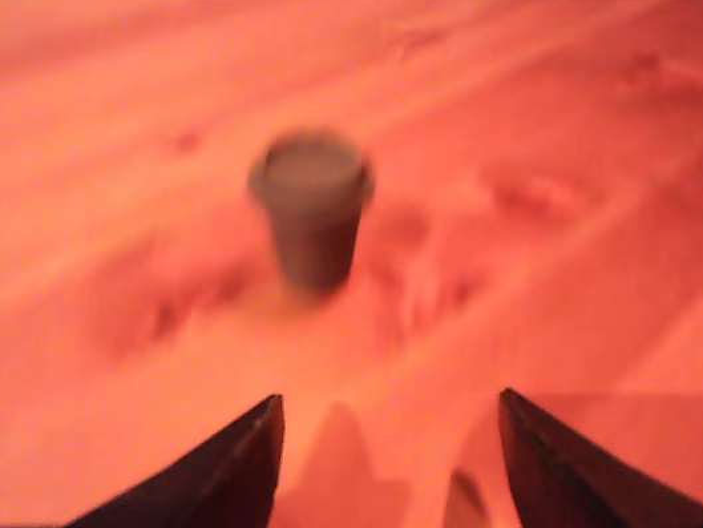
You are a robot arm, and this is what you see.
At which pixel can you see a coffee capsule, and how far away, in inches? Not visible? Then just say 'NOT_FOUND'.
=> (314, 208), 6.4 inches
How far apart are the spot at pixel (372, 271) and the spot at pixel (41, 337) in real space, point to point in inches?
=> 3.9
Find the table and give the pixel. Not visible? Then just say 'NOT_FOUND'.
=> (601, 220)
